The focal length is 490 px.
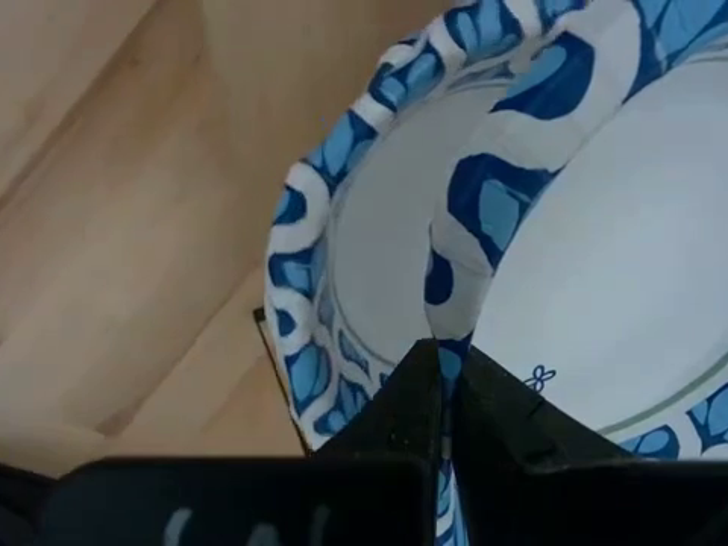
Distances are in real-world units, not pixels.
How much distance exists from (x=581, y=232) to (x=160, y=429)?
333mm

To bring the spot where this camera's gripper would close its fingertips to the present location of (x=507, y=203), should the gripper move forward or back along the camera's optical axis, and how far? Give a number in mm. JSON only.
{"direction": "back", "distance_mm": 27}

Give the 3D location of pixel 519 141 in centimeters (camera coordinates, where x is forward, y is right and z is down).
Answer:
(7.9, 2.6, -2.2)

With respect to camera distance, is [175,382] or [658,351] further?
[175,382]

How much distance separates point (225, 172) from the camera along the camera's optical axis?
0.319 metres

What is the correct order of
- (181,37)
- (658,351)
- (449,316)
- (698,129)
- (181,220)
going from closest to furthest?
(449,316) → (698,129) → (658,351) → (181,37) → (181,220)

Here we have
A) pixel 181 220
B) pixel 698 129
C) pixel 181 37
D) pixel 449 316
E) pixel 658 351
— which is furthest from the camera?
pixel 181 220

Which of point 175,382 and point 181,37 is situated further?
point 175,382

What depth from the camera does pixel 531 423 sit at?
0.213 feet

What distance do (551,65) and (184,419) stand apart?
0.364 m

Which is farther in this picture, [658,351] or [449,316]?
[658,351]

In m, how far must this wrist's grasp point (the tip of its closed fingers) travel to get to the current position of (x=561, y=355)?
0.070

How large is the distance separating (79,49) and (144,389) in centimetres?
21.5

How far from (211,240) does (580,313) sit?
247 mm

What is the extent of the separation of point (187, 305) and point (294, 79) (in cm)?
16.5

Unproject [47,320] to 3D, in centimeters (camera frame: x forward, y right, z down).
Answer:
(31.4, -19.3, 2.9)

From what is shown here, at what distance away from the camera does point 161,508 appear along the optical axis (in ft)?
0.117

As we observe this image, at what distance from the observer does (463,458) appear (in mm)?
81

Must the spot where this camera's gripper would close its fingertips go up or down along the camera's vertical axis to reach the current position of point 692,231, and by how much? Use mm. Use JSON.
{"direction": "up", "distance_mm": 34}

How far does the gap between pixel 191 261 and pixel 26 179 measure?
0.098 metres

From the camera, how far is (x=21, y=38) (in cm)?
26.2

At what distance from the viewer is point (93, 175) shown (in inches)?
11.59

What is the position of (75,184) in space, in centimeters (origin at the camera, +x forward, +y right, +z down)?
(29.3, -16.5, -5.1)

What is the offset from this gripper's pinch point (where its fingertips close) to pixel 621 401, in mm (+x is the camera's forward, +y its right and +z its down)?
(64, 76, 27)

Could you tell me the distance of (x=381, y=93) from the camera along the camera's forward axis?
0.439 feet

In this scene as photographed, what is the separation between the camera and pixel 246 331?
36.3 centimetres

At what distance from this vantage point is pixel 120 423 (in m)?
0.353
